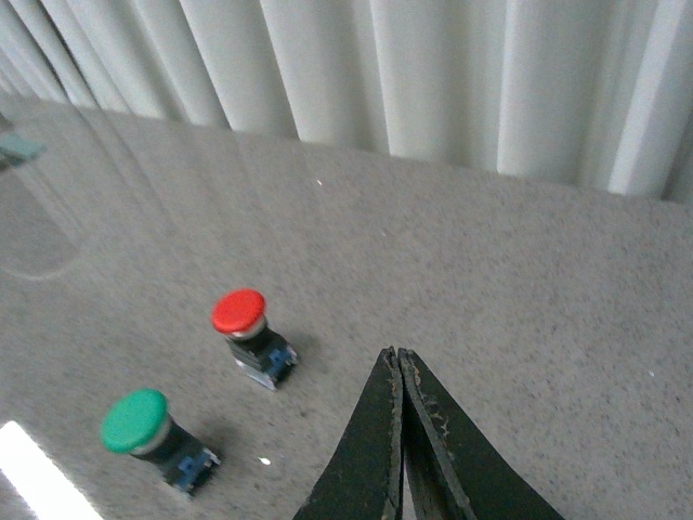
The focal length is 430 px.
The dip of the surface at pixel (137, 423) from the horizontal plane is 3°.
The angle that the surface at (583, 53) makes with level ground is 89°.
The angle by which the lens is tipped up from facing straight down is 49°.
